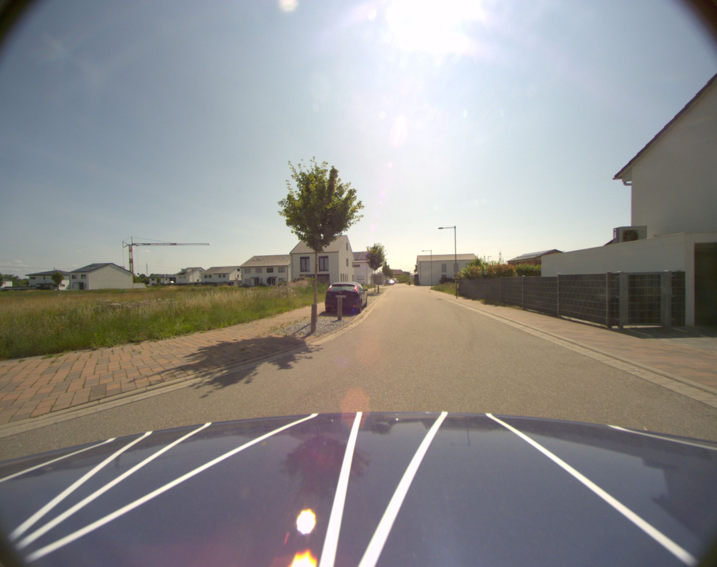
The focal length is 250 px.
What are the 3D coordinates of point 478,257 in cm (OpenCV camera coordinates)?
(2373, -584, 5055)

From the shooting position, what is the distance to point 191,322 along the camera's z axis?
816cm

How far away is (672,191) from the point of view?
929 centimetres

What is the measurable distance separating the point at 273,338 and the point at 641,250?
11.2 m

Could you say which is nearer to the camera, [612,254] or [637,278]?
[637,278]

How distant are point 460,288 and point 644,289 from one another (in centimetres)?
1644

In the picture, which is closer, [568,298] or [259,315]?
[568,298]

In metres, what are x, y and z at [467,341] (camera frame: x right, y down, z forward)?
(2.87, 1.45, 6.69)

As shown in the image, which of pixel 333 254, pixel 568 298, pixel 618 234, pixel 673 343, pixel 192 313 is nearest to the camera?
pixel 673 343

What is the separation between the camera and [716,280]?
647 cm

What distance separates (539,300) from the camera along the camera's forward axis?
9.97m

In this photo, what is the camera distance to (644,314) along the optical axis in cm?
651

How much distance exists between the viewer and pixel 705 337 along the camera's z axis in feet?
19.2

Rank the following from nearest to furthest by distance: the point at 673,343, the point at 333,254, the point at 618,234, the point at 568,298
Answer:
the point at 673,343 < the point at 568,298 < the point at 618,234 < the point at 333,254

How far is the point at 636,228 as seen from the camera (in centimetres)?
1069

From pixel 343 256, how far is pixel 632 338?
3723 centimetres

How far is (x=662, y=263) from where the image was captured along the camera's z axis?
690cm

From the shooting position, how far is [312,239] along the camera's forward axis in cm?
834

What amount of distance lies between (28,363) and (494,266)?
62.6 ft

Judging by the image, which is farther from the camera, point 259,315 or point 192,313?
point 259,315

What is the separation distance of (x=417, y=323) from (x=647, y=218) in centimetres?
1032

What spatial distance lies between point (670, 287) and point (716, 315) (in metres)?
1.49

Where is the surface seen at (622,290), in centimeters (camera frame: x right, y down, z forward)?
(682, 11, 655)
